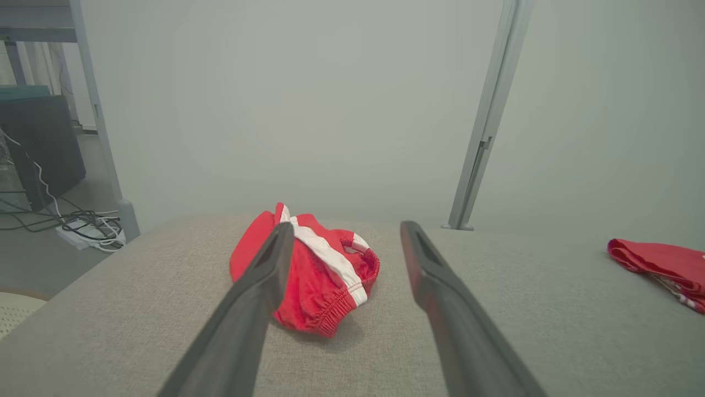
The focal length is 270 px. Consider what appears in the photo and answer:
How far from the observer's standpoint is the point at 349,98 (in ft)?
2.248

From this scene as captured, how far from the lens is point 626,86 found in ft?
2.194

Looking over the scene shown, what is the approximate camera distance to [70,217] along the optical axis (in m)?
1.123

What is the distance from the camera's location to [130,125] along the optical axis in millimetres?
707

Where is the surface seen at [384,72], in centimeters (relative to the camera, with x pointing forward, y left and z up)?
(66.1, -7.9, 29.3)

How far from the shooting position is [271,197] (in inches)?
31.12

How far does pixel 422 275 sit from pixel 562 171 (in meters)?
0.901

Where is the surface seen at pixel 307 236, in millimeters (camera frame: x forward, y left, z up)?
(308, 50, -49)

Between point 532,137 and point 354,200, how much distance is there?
1.692 feet

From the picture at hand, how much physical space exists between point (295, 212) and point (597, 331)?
683 millimetres

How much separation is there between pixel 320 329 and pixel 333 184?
0.558 meters

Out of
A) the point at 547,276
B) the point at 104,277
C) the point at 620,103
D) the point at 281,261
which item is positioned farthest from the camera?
the point at 620,103

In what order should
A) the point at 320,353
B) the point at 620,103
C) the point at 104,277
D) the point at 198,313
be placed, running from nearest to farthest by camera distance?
the point at 320,353, the point at 198,313, the point at 104,277, the point at 620,103

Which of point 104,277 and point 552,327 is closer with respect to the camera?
point 552,327

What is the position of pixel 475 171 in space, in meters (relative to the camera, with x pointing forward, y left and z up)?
(0.772, -0.347, 0.063)

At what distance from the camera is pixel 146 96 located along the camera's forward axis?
2.226 feet

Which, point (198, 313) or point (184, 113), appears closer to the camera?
point (198, 313)

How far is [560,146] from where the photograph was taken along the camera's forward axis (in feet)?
2.423

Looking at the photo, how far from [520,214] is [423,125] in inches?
16.43

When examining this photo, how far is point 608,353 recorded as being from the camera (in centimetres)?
25.6

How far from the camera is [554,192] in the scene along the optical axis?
0.792 meters

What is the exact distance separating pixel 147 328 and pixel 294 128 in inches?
21.63

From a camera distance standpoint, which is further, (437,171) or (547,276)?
(437,171)
